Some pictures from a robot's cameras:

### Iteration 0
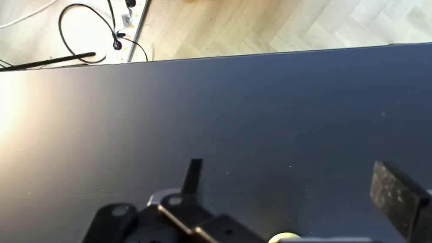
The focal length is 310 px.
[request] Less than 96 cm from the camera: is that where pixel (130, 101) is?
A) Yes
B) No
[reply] A) Yes

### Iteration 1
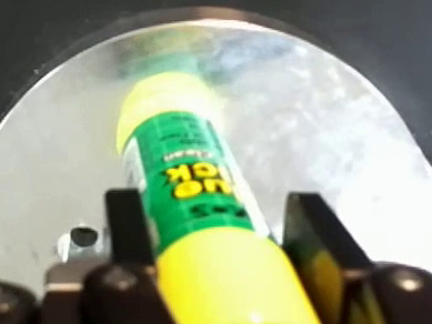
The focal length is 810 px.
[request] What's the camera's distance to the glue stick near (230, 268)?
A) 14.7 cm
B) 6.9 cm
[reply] A) 14.7 cm

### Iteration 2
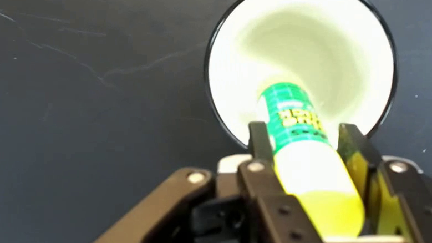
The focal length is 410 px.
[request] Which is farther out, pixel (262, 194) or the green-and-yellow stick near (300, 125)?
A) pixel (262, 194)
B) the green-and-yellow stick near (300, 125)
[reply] B) the green-and-yellow stick near (300, 125)
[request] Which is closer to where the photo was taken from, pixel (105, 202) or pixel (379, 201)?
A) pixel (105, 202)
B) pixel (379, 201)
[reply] B) pixel (379, 201)
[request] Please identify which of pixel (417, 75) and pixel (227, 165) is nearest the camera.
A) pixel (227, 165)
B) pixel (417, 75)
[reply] A) pixel (227, 165)
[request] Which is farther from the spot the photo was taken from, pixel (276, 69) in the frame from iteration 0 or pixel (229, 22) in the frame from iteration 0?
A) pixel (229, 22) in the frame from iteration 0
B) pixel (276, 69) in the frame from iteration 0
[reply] A) pixel (229, 22) in the frame from iteration 0
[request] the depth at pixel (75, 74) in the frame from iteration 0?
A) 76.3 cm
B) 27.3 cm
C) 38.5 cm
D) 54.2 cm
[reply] D) 54.2 cm
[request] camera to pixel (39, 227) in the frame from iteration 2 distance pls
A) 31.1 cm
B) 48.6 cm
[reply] A) 31.1 cm
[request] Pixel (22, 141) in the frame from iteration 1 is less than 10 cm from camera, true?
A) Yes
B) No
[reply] B) No
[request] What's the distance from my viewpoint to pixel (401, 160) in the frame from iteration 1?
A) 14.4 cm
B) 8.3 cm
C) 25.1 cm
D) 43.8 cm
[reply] C) 25.1 cm
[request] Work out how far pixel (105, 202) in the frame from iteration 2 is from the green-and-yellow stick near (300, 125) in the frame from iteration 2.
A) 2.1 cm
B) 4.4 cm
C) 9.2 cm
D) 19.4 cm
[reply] D) 19.4 cm
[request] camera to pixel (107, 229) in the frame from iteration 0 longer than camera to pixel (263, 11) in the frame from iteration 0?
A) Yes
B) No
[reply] B) No
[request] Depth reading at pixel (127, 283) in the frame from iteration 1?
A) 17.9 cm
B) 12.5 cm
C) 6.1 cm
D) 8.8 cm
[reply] B) 12.5 cm
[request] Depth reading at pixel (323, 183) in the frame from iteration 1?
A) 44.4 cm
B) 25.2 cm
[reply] B) 25.2 cm
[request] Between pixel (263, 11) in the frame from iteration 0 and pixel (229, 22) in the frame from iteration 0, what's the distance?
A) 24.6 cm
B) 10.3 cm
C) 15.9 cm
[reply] C) 15.9 cm
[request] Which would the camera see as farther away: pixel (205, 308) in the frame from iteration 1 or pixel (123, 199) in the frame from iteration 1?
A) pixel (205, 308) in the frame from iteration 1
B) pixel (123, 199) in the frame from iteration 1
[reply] B) pixel (123, 199) in the frame from iteration 1
